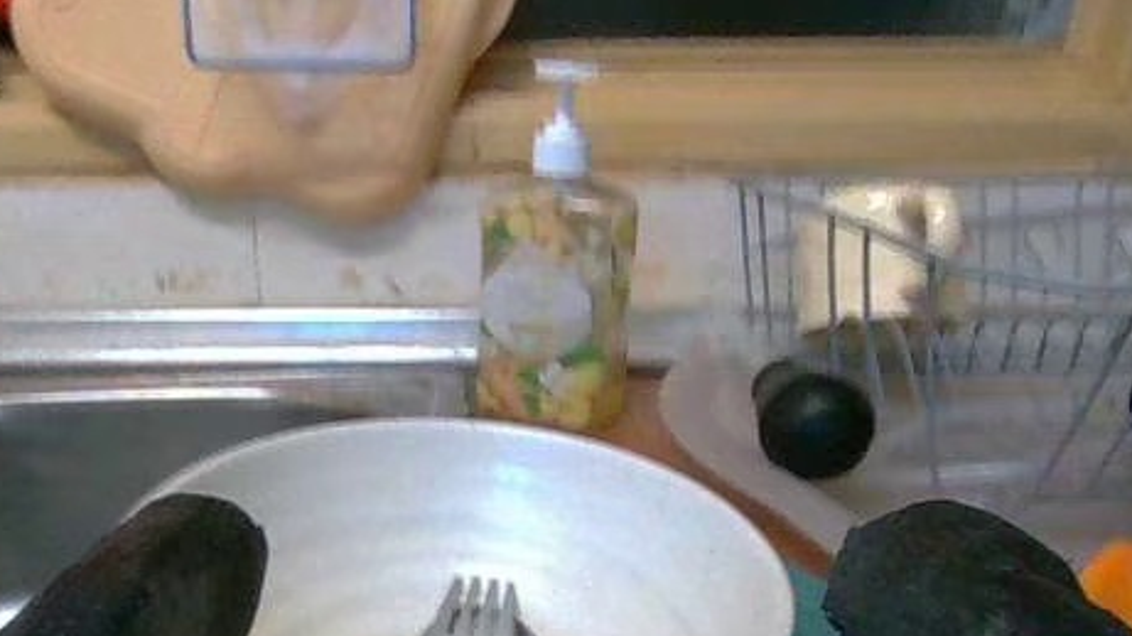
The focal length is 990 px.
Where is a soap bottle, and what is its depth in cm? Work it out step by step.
Position in the image: (558, 232)
Edge pixels: (481, 241), (633, 248)
Span in pixels = sqrt((633 - 481)^2 + (248 - 241)^2) = 152 px
True span ≈ 7.9 cm
Distance = focal length * true span / span in pixels = 990 * 7.9 / 152 = 51.5 cm
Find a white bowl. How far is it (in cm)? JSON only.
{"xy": [656, 600], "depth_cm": 27.7}
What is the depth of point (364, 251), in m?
0.63
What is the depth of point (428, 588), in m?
0.31
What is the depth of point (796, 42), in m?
0.66
